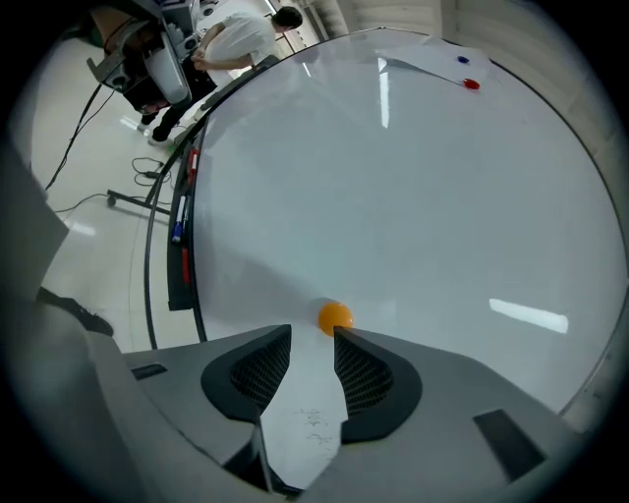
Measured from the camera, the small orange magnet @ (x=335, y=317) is 128mm away.
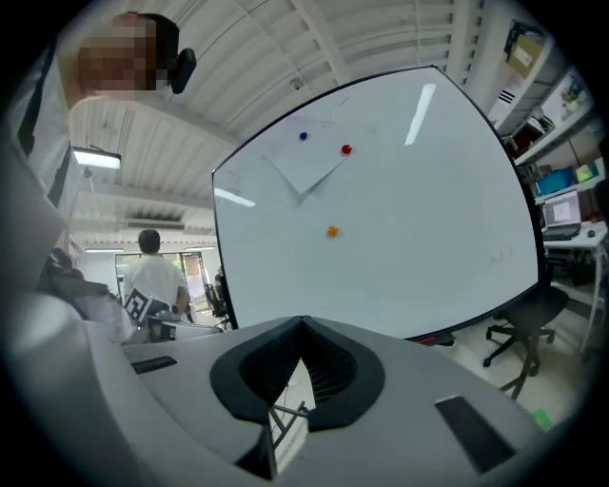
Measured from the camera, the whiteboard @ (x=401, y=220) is 332mm away.
